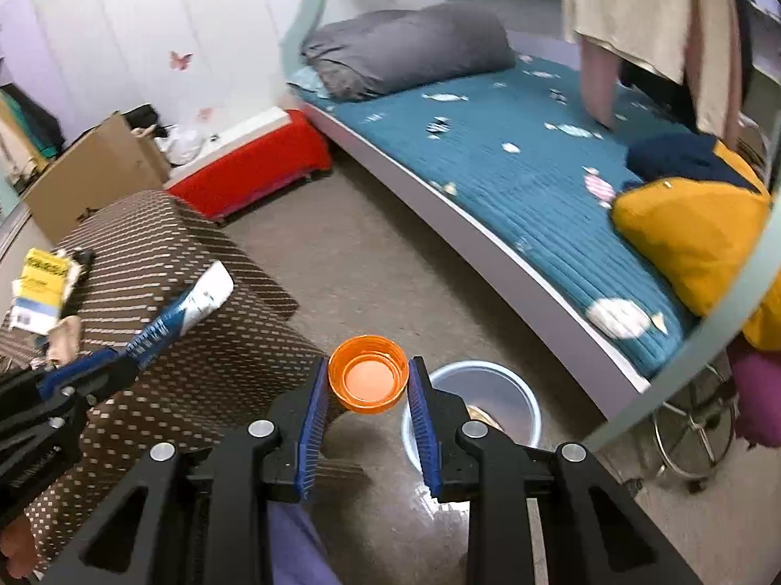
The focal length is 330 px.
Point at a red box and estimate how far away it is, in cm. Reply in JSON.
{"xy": [254, 167], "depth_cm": 144.1}
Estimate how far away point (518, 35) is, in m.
1.321
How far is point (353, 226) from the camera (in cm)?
134.9
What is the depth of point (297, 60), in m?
1.457
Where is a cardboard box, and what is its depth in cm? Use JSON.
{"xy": [97, 172], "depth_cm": 82.0}
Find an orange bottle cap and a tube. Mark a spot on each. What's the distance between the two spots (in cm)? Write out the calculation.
Orange bottle cap: at (367, 374), depth ≈ 12.7 cm
Tube: at (189, 305), depth ≈ 15.9 cm
Gap in the image plane ≈ 9.8 cm
Depth gap = 15.9 − 12.7 = 3.2 cm
Straight-line distance = √(gap in the image plane² + depth gap²) = √(9.8² + 3.2²) = 10.3 cm
